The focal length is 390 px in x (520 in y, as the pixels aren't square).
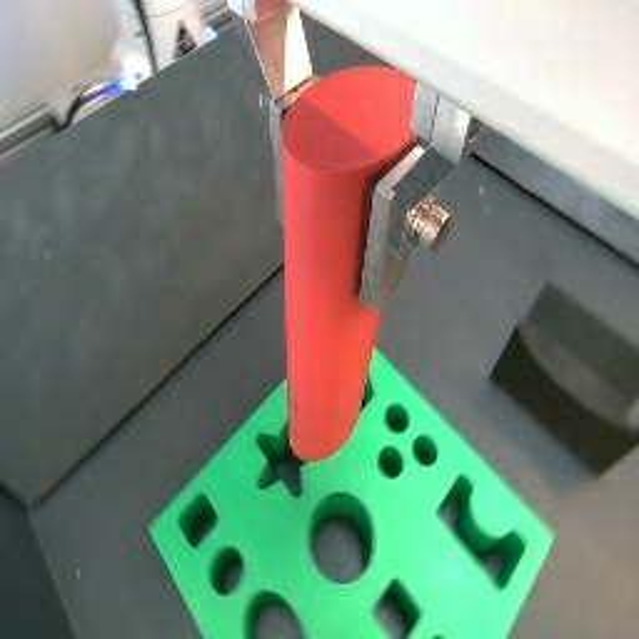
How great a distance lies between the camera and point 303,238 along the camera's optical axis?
0.435ft

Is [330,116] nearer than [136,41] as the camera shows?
Yes

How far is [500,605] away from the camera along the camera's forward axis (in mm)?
287

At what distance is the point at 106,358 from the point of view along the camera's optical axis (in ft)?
1.305

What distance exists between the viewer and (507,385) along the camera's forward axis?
0.411 m

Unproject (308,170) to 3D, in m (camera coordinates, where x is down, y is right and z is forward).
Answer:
(-0.034, -0.001, 0.116)

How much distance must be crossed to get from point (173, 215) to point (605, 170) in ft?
1.375

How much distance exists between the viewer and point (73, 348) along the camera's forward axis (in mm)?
381

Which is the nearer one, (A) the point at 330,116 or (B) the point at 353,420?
(A) the point at 330,116

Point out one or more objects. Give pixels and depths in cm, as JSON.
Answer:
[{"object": "green block", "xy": [400, 537], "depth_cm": 31.1}]

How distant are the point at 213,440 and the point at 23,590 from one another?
0.176 metres

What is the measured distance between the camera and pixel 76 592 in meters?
0.346

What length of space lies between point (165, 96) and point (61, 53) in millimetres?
458

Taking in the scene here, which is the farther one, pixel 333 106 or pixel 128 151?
pixel 128 151

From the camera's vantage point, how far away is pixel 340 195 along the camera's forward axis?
0.389ft

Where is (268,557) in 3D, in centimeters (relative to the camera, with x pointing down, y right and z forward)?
(13.9, -3.4, 30.7)

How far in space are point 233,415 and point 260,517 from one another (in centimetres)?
11.4

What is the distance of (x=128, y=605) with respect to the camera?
340 mm
